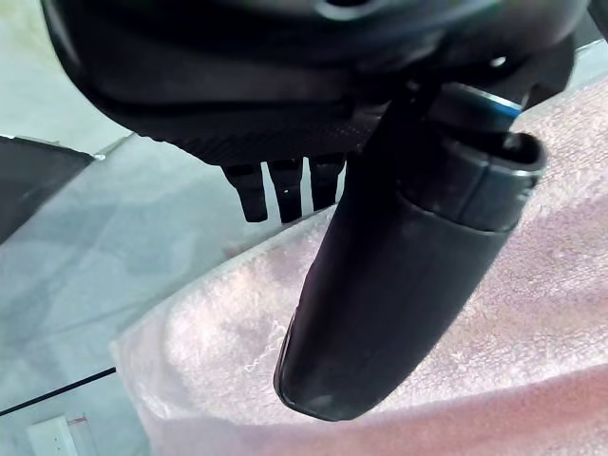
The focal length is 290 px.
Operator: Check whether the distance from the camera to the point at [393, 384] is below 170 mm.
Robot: yes
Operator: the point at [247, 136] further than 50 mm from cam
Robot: yes
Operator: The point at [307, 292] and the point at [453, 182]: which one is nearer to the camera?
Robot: point at [453, 182]
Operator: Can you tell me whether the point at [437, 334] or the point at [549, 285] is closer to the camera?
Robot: point at [437, 334]
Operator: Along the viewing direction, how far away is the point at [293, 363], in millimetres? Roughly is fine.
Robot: 76
